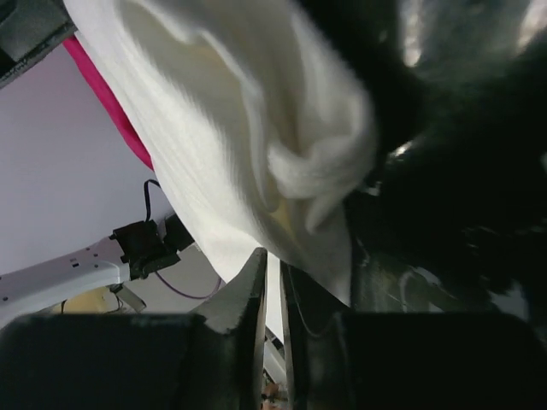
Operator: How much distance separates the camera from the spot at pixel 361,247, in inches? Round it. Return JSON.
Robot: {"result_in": 4}
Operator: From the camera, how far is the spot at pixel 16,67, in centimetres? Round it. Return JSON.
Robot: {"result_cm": 20}
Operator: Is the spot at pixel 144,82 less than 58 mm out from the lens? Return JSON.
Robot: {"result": false}
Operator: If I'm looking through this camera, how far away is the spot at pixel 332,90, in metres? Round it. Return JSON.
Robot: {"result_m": 0.07}
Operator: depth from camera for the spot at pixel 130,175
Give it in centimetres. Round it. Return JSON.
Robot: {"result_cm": 82}
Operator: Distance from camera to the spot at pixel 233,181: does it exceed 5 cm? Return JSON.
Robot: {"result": true}
